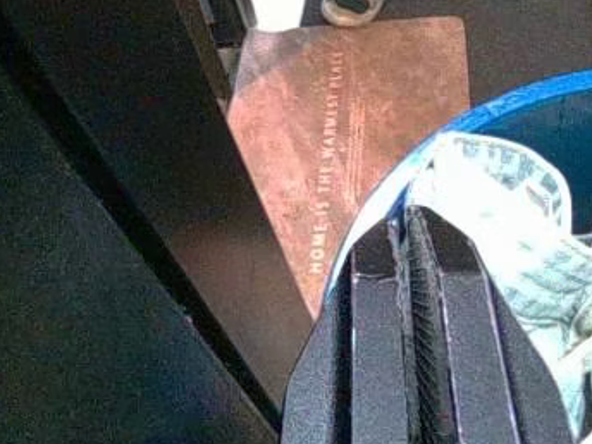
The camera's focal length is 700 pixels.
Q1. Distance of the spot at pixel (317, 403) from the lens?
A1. 7.7cm

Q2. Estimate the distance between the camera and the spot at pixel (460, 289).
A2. 8.5cm

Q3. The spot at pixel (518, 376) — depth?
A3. 7.8cm

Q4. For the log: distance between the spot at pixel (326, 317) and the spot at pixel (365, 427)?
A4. 1.7cm

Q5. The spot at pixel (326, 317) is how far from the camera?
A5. 8.7cm

